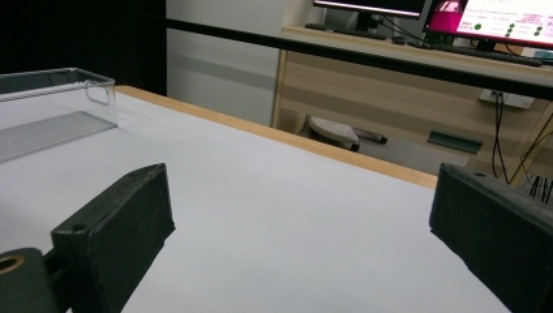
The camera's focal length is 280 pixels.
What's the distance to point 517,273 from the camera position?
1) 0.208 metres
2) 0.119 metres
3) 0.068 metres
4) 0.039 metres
3
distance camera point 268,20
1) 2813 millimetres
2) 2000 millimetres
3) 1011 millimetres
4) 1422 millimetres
4
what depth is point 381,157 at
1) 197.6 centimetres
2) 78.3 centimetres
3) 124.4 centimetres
1
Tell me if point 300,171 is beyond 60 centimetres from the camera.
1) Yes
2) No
2
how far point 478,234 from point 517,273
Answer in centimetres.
1.2 centimetres
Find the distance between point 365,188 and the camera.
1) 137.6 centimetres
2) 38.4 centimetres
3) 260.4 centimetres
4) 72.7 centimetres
2
